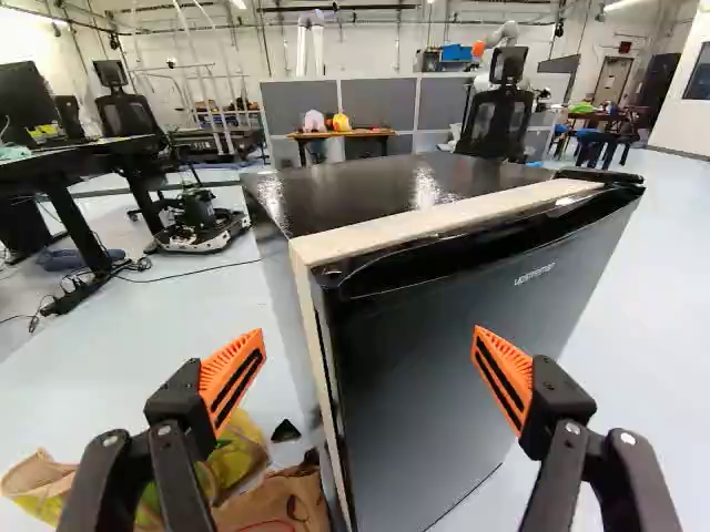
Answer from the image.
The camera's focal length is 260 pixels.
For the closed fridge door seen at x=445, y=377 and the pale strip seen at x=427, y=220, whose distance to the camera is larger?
The closed fridge door.
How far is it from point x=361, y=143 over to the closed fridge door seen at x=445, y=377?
Roughly 10.3 feet.
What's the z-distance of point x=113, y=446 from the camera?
Roughly 0.3 feet.
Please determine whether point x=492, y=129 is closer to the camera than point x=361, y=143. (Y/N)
Y.
